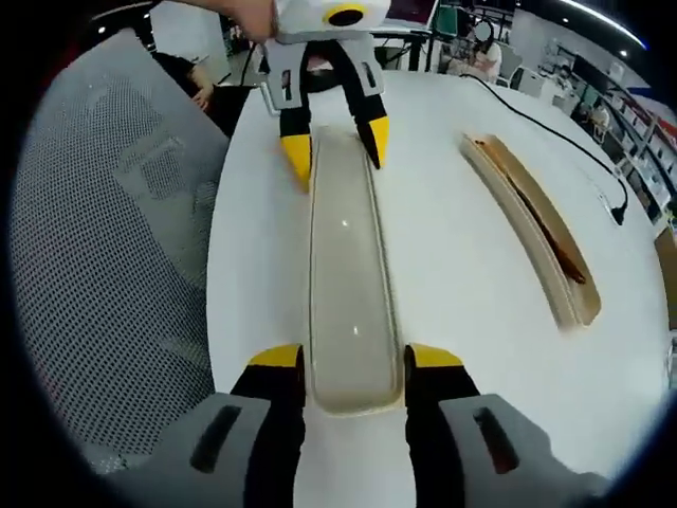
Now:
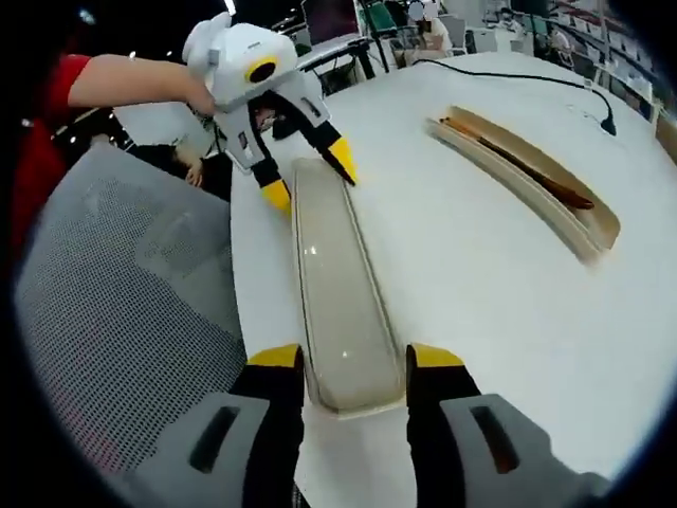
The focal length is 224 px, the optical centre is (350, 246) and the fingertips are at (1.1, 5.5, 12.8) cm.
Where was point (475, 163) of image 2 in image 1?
[495, 197]
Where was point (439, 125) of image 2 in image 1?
[473, 145]
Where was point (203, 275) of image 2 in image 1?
[176, 207]
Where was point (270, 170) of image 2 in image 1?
[301, 121]
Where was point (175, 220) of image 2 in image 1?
[166, 139]
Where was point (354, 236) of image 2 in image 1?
[371, 218]
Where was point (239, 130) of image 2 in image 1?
[286, 67]
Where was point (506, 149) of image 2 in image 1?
[527, 197]
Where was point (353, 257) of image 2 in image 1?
[367, 238]
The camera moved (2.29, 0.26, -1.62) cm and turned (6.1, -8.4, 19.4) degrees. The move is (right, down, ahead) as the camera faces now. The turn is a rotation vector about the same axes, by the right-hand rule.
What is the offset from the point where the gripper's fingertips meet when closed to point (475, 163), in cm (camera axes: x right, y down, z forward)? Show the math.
Same point in image 1: (495, 197)
Lens distortion: significant, but it mostly cancels in the depth
Without the rotation = (495, 197) rotated by (-6.1, 8.4, -19.4) degrees = (517, 163)
Shift in x = 517 − 475 = 42 px
Pixels from centre = 517 − 350 = 167 px
Depth = (focal length × move right − pixels from centre × move ahead) / shift = (224 × 2.29 − 167 × (-1.62)) / 42 = (512.96 − (-270.54)) / 42 = 783.5 / 42 = 18.7 cm
Right of the camera ≈ 12.4 cm
Down from the camera ≈ -8.3 cm
From the fingertips = (right, down, depth) − fingertips = (12.4, -8.3, 18.7) − (1.1, 5.5, 12.8) = (11.3, -13.8, 5.9) cm
Would the fingertips close on that exact spot? no
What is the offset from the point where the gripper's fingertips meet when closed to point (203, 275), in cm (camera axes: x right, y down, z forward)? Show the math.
Same point in image 1: (176, 207)
Lens distortion: too large to triangulate
Depth ≈ 21.4 cm
Right of the camera ≈ -16.7 cm
Down from the camera ≈ 3.3 cm
From the fingertips = (right, down, depth) − fingertips = (-16.7, 3.3, 21.4) − (1.1, 5.5, 12.8) = (-17.8, -2.2, 8.6) cm
Would the fingertips close on that exact spot? no
